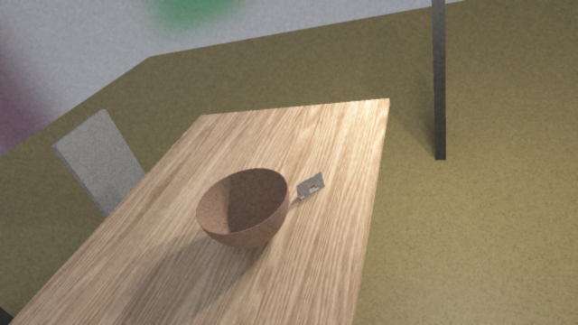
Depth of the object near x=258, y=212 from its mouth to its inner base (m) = 0.140 m
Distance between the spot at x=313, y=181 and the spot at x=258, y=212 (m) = 0.194 m
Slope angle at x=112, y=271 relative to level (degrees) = 0°
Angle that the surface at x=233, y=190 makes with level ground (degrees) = 70°
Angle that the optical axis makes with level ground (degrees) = 34°
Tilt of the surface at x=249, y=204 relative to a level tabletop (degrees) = 52°
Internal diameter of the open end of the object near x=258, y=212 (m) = 0.256 m
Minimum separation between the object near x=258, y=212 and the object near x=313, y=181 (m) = 0.059 m
